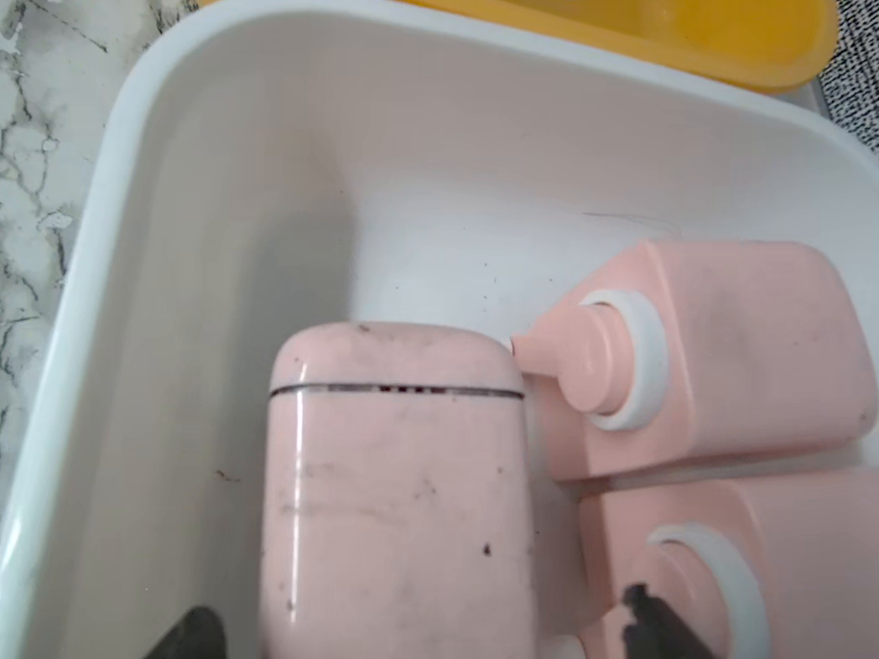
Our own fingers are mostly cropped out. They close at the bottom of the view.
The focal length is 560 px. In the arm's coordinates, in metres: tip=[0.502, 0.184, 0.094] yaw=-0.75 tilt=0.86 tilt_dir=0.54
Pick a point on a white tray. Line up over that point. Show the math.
White tray: pixel (435, 216)
Spot straight below the gripper: (426, 643)
Offset right in the picture ≈ 0.022 m
Offset up in the picture ≈ 0.115 m
Picture right, in the arm's axes = (cos(yaw), sin(yaw)) = (cos(-0.75), sin(-0.75)) = (0.732, -0.682)
Picture up, in the arm's axes = (-sin(yaw), cos(yaw)) = (0.682, 0.732)
Move = offset right × picture right + offset up × picture up = 0.022 × (0.732, -0.682) + 0.115 × (0.682, 0.732) = (0.095, 0.069) m
New position = tip + move = (0.502, 0.184) + (0.095, 0.069) = (0.597, 0.253) m
Length of the move = √(0.095² + 0.069²) = 0.117 m
Lined up before moving (within 0.02 m)? 0.117 ≥ 0.02, so no
